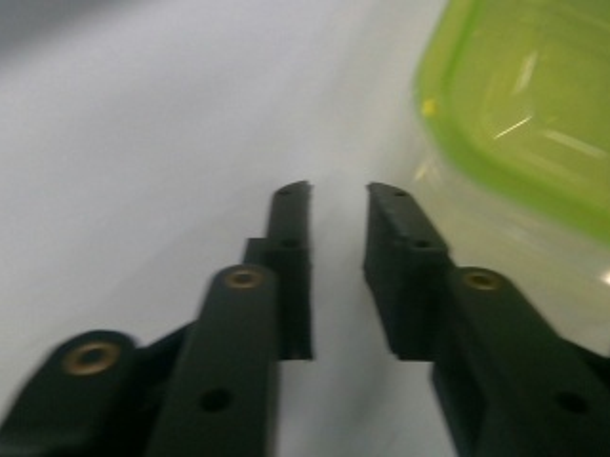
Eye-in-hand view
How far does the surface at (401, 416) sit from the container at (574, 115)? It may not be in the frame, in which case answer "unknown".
134 mm
